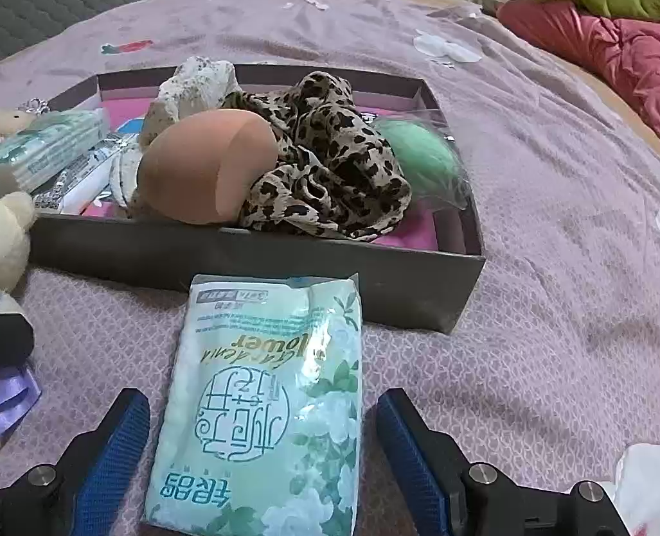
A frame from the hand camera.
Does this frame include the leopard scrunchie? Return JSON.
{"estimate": true}

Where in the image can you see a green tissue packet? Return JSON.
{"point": [267, 416]}

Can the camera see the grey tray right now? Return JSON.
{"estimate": true}

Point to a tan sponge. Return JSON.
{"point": [209, 165]}

